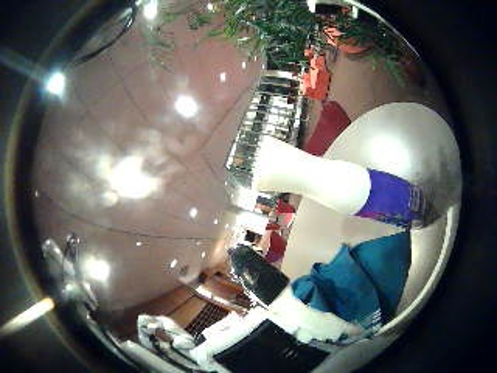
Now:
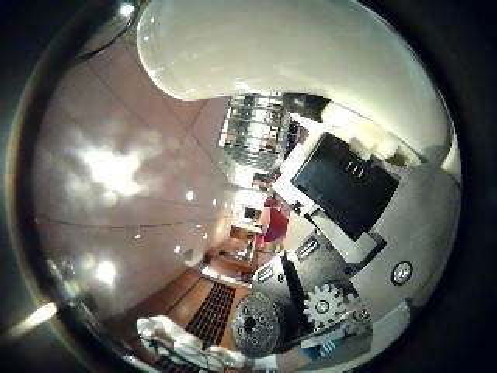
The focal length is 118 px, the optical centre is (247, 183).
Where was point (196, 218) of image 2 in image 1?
[196, 235]
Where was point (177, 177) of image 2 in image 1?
[184, 194]
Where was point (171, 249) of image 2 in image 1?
[168, 262]
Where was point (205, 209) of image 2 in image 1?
[206, 227]
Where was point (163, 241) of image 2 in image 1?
[162, 253]
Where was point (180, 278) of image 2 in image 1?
[174, 293]
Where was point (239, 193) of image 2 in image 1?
[241, 215]
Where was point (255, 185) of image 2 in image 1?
[257, 208]
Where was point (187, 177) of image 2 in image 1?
[192, 194]
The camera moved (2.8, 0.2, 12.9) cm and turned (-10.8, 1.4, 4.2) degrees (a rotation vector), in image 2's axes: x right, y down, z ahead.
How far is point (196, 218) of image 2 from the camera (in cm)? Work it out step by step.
In image 1: (196, 235)
Lens distortion: too large to triangulate
Depth: about 386.8 cm
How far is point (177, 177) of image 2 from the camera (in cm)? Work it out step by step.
In image 1: (184, 194)
Lens distortion: too large to triangulate
Depth: about 267.3 cm
